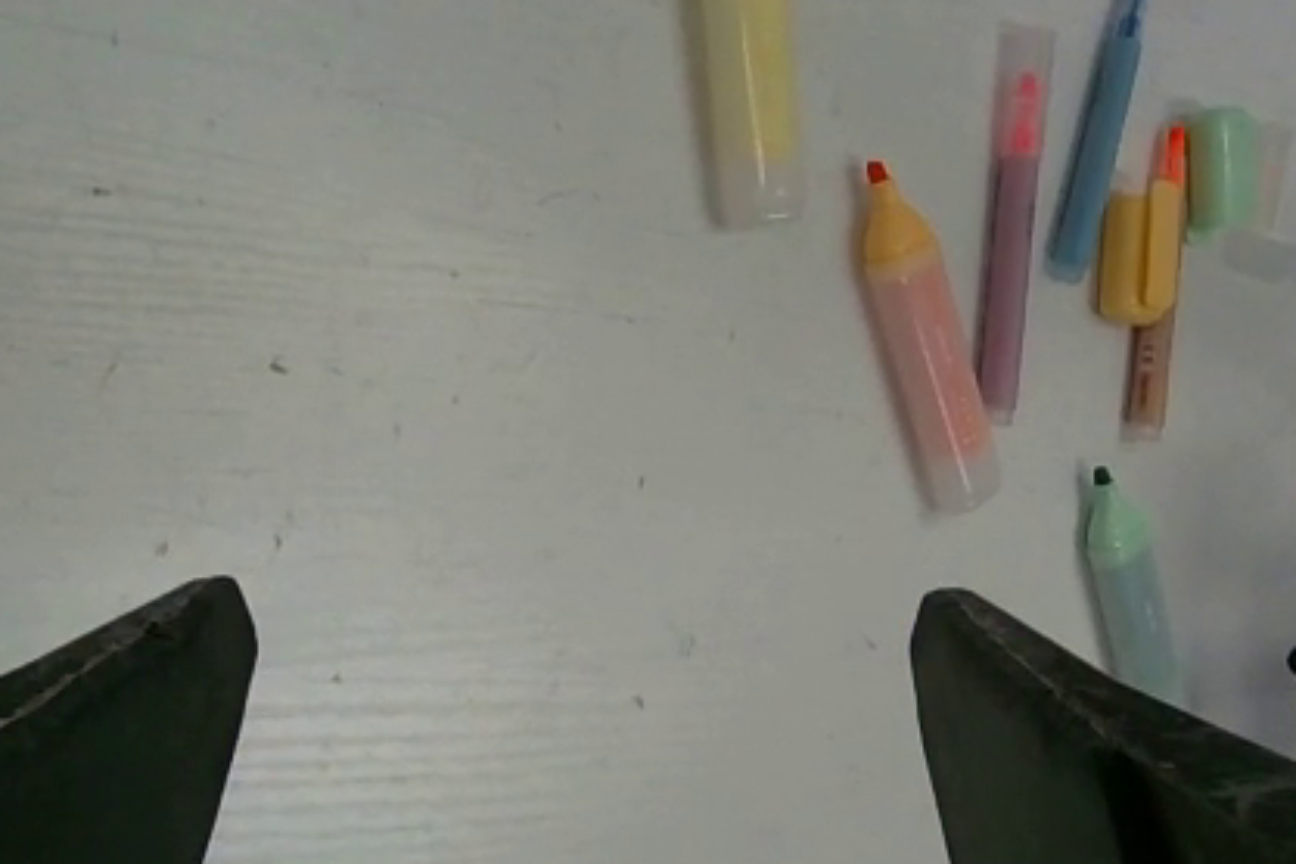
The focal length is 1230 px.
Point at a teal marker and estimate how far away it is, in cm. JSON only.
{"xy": [1123, 570], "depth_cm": 39.6}
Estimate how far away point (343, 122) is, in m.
0.255
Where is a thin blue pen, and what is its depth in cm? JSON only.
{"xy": [1073, 243], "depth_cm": 37.8}
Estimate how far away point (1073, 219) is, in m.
0.378
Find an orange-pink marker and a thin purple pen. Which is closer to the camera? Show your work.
Orange-pink marker: pixel (915, 315), depth ≈ 33.5 cm
Thin purple pen: pixel (1027, 45), depth ≈ 36.9 cm
Compare the depths: 33.5 < 36.9
Answer: orange-pink marker
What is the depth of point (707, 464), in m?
0.314
